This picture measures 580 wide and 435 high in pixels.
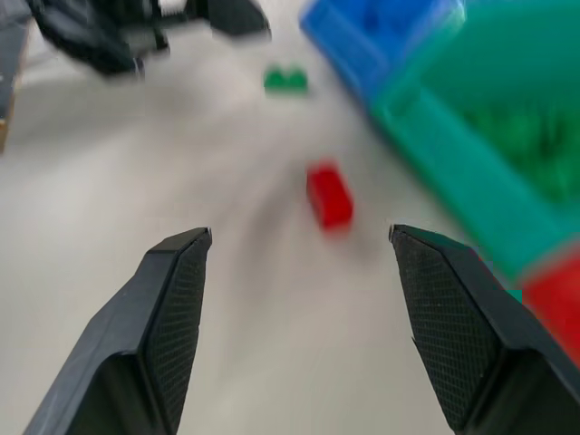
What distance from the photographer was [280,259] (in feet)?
0.582

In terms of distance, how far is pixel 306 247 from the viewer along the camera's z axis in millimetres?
182

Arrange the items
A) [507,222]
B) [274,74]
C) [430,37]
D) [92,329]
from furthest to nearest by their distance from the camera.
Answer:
[274,74]
[430,37]
[507,222]
[92,329]

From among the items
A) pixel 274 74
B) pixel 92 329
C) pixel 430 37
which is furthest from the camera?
pixel 274 74

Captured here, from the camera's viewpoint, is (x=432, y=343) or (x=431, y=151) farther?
(x=431, y=151)

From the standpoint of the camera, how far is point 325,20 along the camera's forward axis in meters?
0.257

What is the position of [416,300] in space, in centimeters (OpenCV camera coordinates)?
(3.2, 2.0, 8.6)

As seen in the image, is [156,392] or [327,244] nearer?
[156,392]

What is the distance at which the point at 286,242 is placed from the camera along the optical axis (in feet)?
0.604

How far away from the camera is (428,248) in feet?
0.261

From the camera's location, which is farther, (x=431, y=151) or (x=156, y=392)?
(x=431, y=151)

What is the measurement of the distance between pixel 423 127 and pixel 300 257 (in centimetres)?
9.0

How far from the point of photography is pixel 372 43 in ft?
0.703

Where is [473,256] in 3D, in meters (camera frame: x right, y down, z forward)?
(0.039, 0.008, 0.073)

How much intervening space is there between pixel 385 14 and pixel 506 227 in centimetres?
21.5

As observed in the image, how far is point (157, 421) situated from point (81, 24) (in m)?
0.160

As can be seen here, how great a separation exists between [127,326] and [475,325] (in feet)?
0.195

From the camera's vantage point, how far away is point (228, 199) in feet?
0.664

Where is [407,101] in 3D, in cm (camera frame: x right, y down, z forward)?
(6.4, -6.0, 18.7)

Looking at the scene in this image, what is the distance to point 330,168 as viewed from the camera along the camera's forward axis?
0.618ft

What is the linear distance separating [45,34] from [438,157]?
7.34 inches

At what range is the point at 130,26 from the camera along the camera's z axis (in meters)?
0.207
